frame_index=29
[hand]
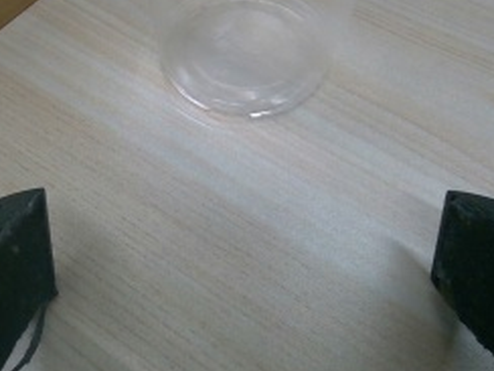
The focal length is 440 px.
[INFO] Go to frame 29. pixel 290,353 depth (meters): 0.093
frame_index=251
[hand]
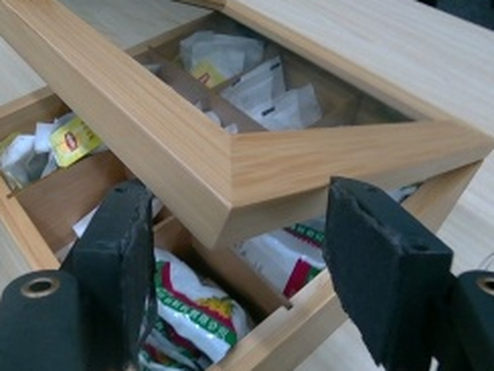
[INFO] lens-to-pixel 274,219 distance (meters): 0.101
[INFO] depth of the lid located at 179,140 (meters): 0.096
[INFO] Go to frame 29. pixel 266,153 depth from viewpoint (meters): 0.117
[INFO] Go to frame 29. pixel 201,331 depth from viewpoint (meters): 0.093
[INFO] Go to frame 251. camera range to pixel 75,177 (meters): 0.249
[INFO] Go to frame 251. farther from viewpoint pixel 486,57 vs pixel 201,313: pixel 486,57
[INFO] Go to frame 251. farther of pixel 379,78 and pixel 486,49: pixel 486,49
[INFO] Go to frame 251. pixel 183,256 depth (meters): 0.239
